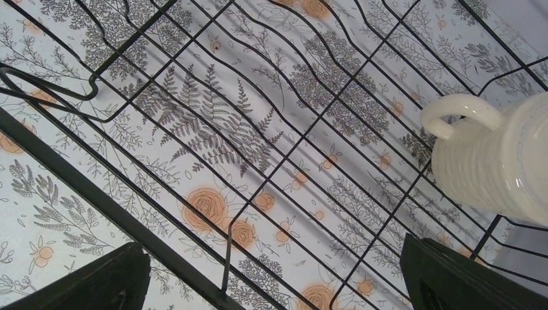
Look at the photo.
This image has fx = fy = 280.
> Which is more close to camera, the surface at (178, 33) or the surface at (104, 81)?
the surface at (104, 81)
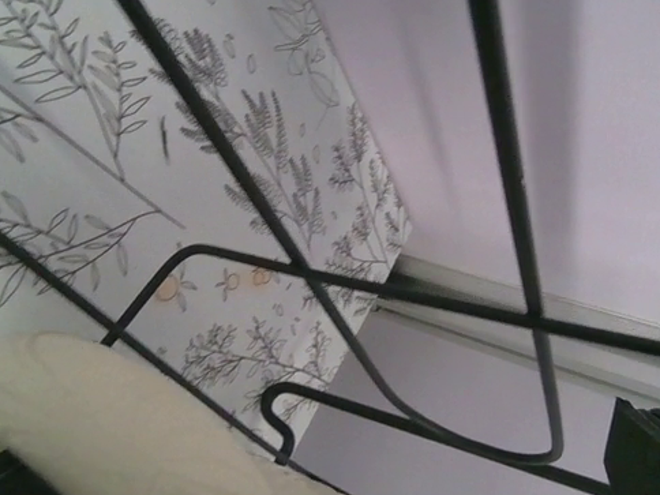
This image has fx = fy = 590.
> Which is more close to camera, the surface at (332, 70) or the surface at (48, 137)?
the surface at (48, 137)
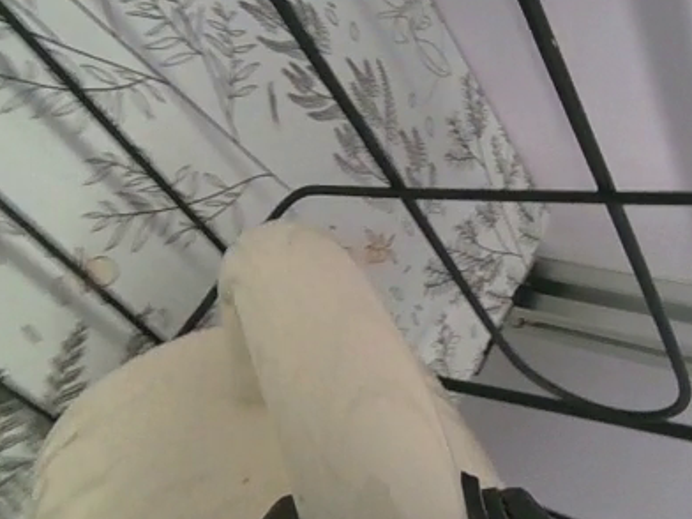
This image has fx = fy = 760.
> Which is more close to camera, the surface at (309, 13) or the surface at (463, 89)?
the surface at (309, 13)
